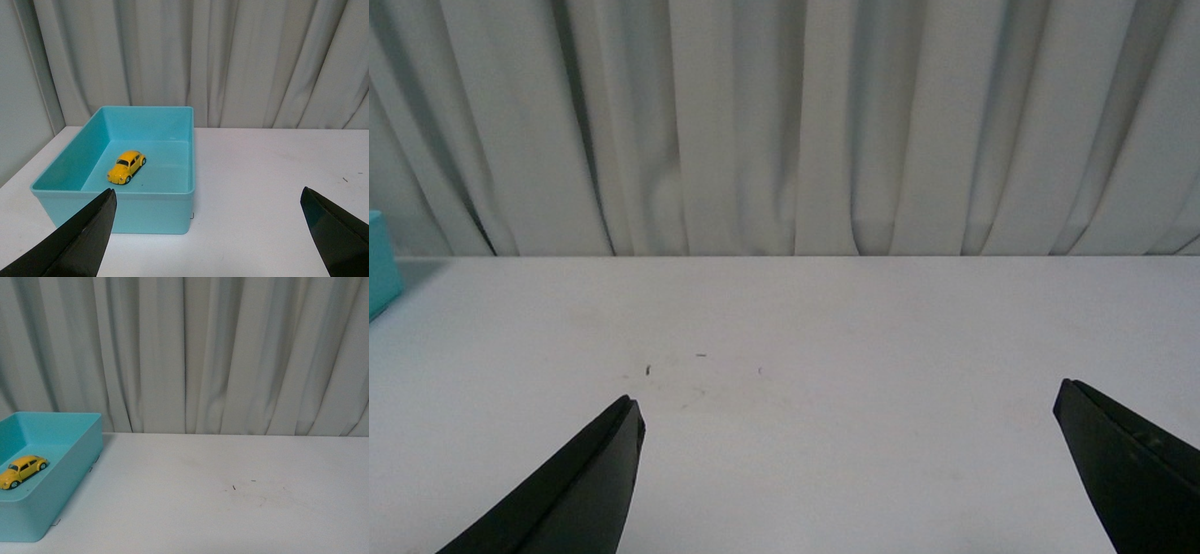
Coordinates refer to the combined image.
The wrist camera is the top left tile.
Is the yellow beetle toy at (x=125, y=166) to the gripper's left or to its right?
left
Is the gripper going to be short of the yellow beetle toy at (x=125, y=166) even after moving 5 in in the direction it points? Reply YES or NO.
YES
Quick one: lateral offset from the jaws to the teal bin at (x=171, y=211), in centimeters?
left: 2.7
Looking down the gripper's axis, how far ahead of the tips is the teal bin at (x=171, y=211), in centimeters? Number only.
16.1
